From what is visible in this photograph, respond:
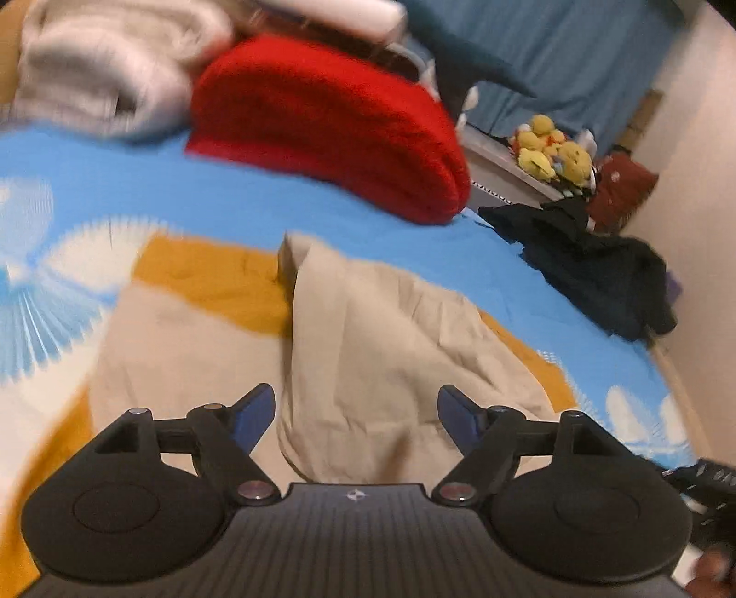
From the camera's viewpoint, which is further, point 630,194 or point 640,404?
point 630,194

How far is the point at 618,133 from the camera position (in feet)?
4.59

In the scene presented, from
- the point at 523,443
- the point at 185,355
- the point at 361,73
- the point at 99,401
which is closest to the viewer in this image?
the point at 523,443

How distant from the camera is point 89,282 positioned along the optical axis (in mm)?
284

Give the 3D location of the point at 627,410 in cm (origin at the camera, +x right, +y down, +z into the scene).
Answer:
(56.2, 21.6, 53.2)

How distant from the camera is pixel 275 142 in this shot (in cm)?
53.9

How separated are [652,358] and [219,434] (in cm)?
117.4

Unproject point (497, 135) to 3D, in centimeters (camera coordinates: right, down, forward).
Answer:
(73.5, -92.0, 156.6)

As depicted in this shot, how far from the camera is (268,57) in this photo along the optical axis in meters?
0.42

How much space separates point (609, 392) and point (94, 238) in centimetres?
90.6

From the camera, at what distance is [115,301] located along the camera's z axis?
0.29m

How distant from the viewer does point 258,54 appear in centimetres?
41.9

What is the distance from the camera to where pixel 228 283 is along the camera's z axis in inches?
13.04

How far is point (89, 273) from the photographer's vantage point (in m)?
0.29

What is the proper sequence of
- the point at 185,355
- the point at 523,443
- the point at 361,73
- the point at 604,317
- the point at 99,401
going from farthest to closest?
the point at 604,317
the point at 361,73
the point at 185,355
the point at 99,401
the point at 523,443

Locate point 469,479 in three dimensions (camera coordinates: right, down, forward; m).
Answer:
(0.023, 0.037, 0.064)

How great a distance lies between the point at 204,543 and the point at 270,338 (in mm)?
261

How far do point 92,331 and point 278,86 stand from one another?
43.4 cm

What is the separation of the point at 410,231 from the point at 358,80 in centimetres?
29.7

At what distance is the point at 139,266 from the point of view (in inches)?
11.45

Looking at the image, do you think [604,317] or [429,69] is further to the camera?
[604,317]

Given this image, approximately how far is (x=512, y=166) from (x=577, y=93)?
1043 mm

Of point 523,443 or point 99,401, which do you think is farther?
point 99,401
